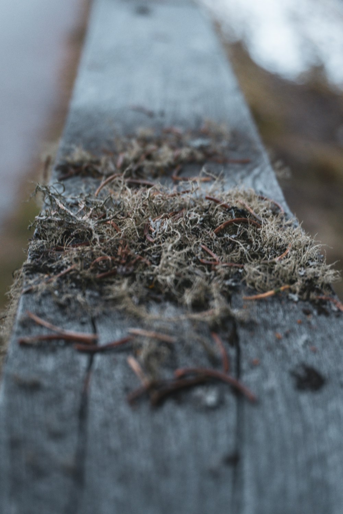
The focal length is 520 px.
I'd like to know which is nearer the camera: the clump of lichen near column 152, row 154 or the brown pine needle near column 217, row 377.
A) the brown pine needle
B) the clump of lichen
A

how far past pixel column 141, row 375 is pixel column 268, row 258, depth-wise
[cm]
3.0 centimetres

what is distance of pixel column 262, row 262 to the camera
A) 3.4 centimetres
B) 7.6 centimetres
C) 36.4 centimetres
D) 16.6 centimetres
D

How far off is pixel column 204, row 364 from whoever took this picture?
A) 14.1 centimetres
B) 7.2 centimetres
A

